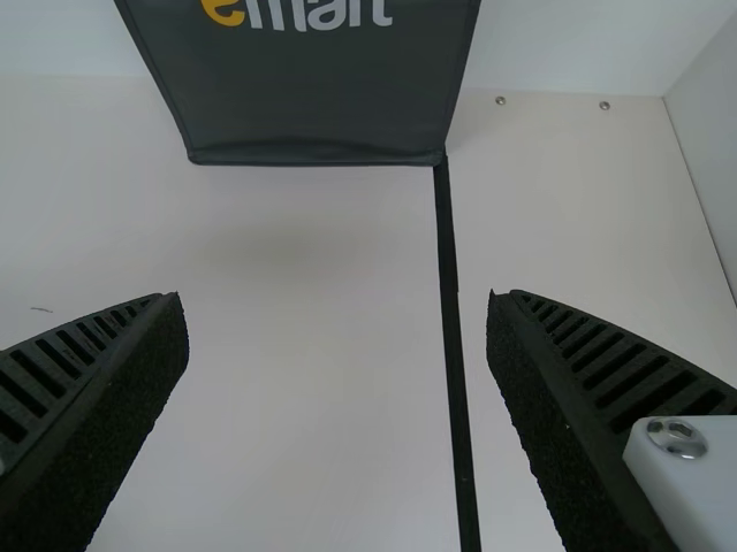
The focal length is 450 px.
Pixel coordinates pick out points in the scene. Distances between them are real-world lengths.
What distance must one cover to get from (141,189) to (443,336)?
37.2 centimetres

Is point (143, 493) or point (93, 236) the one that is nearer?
point (143, 493)

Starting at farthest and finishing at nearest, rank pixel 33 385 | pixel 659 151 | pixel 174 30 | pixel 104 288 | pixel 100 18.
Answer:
pixel 659 151
pixel 100 18
pixel 104 288
pixel 174 30
pixel 33 385

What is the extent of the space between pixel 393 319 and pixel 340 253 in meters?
0.092

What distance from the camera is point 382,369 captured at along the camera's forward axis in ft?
1.428

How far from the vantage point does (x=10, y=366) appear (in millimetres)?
79

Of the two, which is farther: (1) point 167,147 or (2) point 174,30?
(1) point 167,147

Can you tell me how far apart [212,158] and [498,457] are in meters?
0.434

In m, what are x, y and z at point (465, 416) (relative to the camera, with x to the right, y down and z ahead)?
(0.090, 0.132, 0.420)

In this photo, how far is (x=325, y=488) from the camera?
0.389 metres

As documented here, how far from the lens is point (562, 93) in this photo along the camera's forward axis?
0.603m

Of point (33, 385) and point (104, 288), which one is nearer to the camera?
point (33, 385)

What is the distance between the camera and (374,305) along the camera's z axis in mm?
462

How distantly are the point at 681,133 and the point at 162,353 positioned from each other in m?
0.681

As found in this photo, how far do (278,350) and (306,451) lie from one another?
9.8cm

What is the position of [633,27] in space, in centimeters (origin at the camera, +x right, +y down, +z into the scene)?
(30.7, -28.9, 51.9)

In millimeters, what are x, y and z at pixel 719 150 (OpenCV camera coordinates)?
(403, -145, 515)

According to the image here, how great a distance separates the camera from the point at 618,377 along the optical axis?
3.11 inches

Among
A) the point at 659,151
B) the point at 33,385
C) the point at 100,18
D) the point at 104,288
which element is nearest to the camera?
the point at 33,385

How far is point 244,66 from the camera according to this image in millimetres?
399

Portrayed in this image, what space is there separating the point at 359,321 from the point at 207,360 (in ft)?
0.494

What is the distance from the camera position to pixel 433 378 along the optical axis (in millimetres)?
434

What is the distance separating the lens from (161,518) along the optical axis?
0.373m
